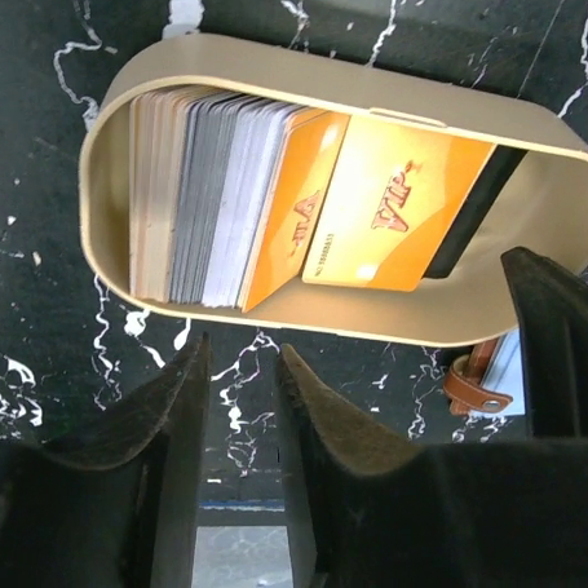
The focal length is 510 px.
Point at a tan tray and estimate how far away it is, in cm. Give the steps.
Location: (558, 207)
Edge pixels: (321, 330), (374, 68)
Size in pixels = sqrt((374 - 321)^2 + (330 - 68)^2) = 267 px
Actual size ≈ 10.5 cm
Depth = focal length * actual size / size in pixels = 510 * 10.5 / 267 = 20.1 cm
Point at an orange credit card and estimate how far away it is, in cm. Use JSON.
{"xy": [403, 180], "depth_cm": 19.1}
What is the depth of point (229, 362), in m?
0.307
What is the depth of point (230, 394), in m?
0.334
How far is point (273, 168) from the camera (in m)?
0.158
